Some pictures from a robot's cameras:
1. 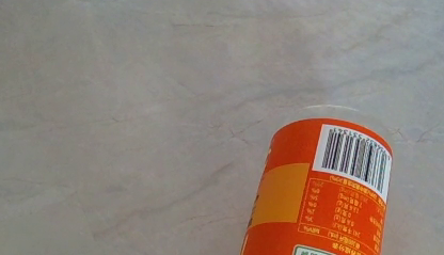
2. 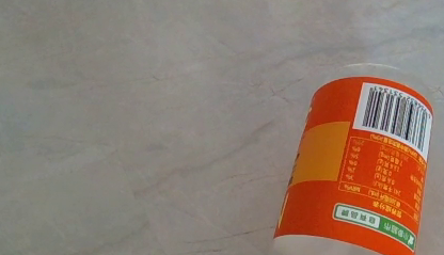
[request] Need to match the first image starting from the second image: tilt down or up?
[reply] Up.
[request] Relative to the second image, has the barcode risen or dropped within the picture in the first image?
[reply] Dropped.
